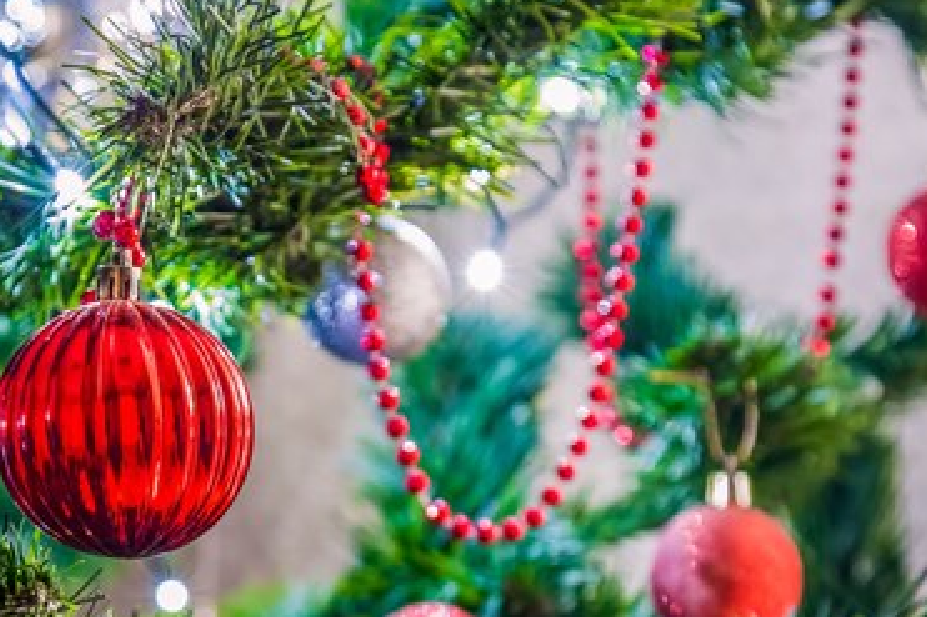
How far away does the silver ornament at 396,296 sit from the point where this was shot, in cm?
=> Approximately 77.3 centimetres
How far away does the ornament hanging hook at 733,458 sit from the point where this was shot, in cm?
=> Approximately 83.8 centimetres
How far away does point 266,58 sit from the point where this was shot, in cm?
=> Approximately 65.0 centimetres
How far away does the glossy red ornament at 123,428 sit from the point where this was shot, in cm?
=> Approximately 63.1 centimetres
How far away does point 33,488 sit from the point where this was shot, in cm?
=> Approximately 63.8 centimetres
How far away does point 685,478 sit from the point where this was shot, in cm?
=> Approximately 87.7 centimetres
